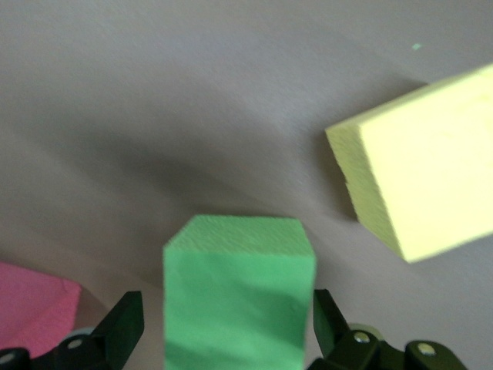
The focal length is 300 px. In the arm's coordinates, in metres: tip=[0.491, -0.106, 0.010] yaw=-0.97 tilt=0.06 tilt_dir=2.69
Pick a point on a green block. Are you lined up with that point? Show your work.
Green block: pixel (239, 301)
Spot straight below the gripper: (228, 294)
Gap right in the image ≈ 0.011 m
Gap up in the image ≈ 0.024 m, after correcting for the viewing angle (in raw pixels, the point is below the landing spot)
Image right, in the arm's axes = (cos(yaw), sin(yaw)) = (cos(-0.97), sin(-0.97)) = (0.565, -0.825)
Image up, in the arm's axes = (-sin(yaw), cos(yaw)) = (0.825, 0.565)
Move = gap right × image right + gap up × image up = 0.011 × (0.565, -0.825) + 0.024 × (0.825, 0.565) = (0.026, 0.004) m
Target = tip + move = (0.491, -0.106) + (0.026, 0.004) = (0.517, -0.102) m
Length of the move = √(0.026² + 0.004²) = 0.026 m
Lined up (within 0.02 m)? 0.026 ≥ 0.02, so no
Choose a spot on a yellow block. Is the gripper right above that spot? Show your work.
Yellow block: pixel (420, 173)
Spot straight below the gripper: (228, 294)
Gap right in the image ≈ 0.076 m
Gap up in the image ≈ 0.070 m
Image right, in the arm's axes = (cos(yaw), sin(yaw)) = (cos(-0.97), sin(-0.97)) = (0.565, -0.825)
Image up, in the arm's axes = (-sin(yaw), cos(yaw)) = (0.825, 0.565)
Move = gap right × image right + gap up × image up = 0.076 × (0.565, -0.825) + 0.070 × (0.825, 0.565) = (0.101, -0.023) m
Target = tip + move = (0.491, -0.106) + (0.101, -0.023) = (0.592, -0.129) m
Length of the move = √(0.101² + (-0.023)²) = 0.104 m
Lined up (within 0.02 m)? 0.104 ≥ 0.02, so no
